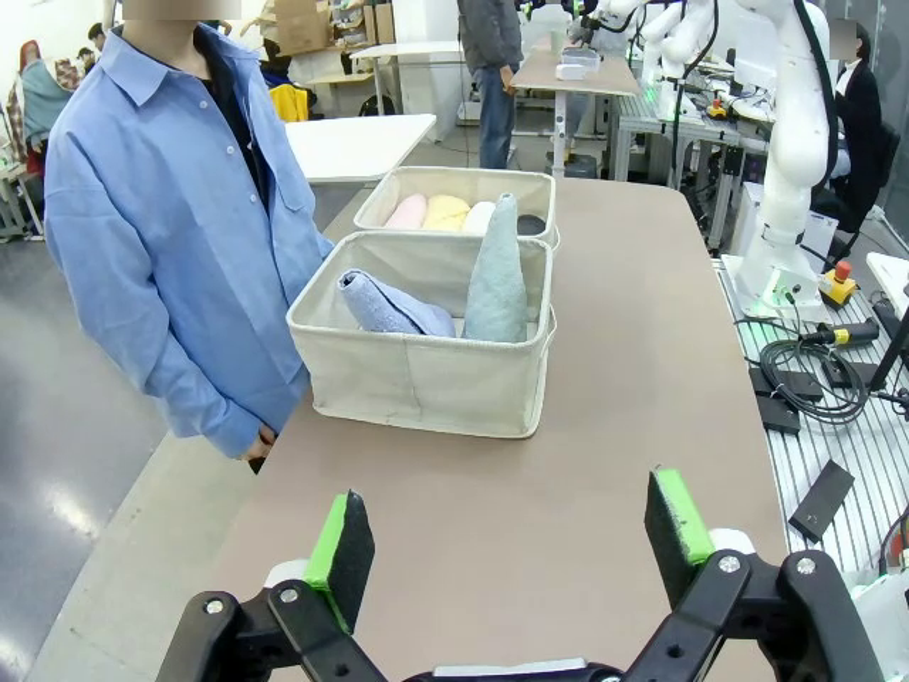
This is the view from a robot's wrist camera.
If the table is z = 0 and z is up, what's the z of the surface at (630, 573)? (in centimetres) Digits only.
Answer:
0.0
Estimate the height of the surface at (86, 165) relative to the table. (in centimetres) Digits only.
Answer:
32.9
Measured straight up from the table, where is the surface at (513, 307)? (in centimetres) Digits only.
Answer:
10.4
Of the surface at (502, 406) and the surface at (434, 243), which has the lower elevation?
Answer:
surface at (502, 406)
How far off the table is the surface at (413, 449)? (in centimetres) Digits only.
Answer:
0.0
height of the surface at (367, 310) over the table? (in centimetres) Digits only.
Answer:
15.6
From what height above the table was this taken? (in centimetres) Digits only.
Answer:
47.0
